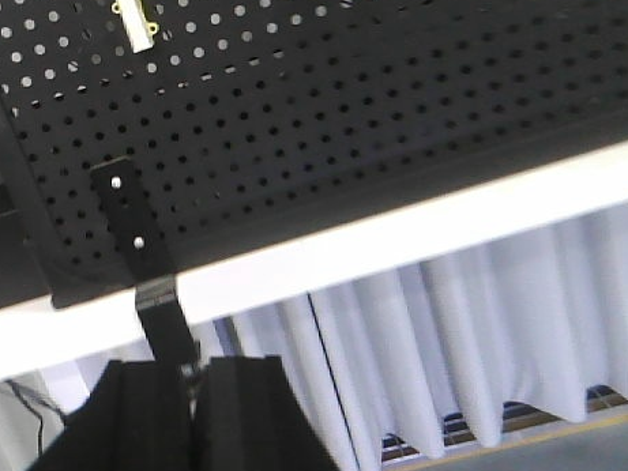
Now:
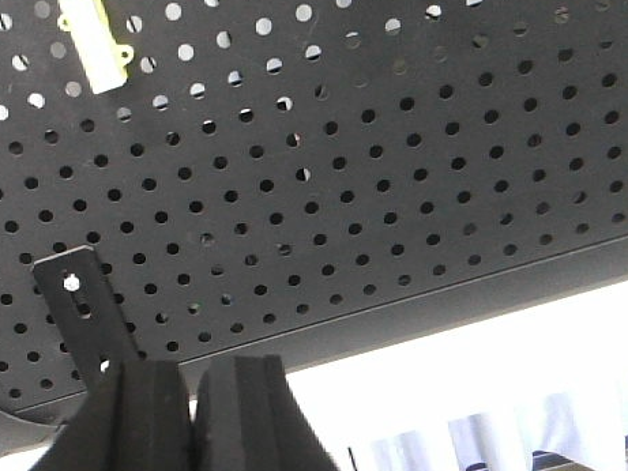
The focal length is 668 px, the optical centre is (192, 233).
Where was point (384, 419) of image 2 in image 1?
[323, 275]
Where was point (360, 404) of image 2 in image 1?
[307, 266]
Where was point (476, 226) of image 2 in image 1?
[382, 144]
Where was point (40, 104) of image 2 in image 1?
[98, 61]
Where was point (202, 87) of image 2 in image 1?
[201, 50]
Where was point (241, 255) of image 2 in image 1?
[228, 164]
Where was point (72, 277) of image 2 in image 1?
[116, 178]
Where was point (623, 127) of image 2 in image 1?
[474, 76]
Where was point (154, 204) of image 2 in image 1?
[171, 128]
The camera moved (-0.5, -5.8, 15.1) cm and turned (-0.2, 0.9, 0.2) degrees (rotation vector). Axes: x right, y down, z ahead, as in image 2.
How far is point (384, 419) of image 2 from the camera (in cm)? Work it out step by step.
Match in image 1: (323, 275)
Lens distortion: small
With the camera's turn undone = (323, 275) rotated by (0.2, -0.9, -0.2) degrees = (312, 272)
Shift in y = 272 - 419 = -147 px
Pixels from centre = 272 - 233 = 39 px
Depth = (focal length * move down - pixels from centre * move ahead) / shift = (668 * (-5.8) - 39 * 15.1) / (-147) = (-3874.4 - 588.9) / (-147) = -4463.3 / (-147) = 30.4 cm
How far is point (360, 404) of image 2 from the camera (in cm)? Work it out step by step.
Match in image 1: (307, 266)
Lens distortion: small
With the camera's turn undone = (307, 266) rotated by (0.2, -0.9, -0.2) degrees = (296, 263)
Shift in y = 263 - 404 = -141 px
Pixels from centre = 263 - 233 = 30 px
Depth = (focal length * move down - pixels from centre * move ahead) / shift = (668 * (-5.8) - 30 * 15.1) / (-141) = (-3874.4 - 453) / (-141) = -4327.4 / (-141) = 30.7 cm
